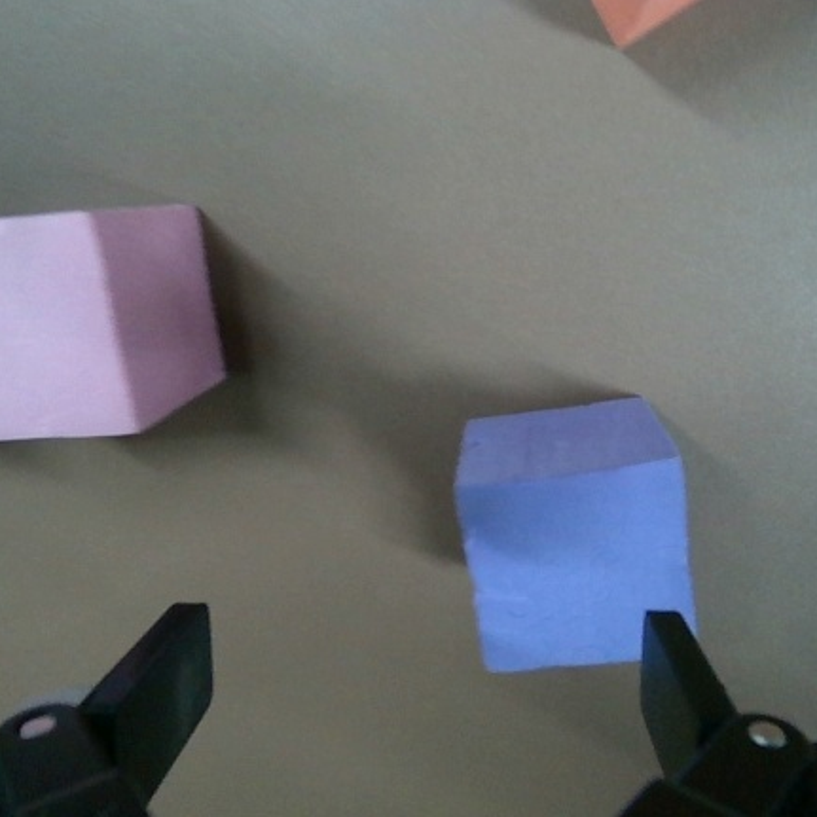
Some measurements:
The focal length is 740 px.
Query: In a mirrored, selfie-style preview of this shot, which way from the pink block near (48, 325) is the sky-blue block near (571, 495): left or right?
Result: Left
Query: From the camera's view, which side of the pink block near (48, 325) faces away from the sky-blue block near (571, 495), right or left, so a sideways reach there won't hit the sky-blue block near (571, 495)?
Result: Left
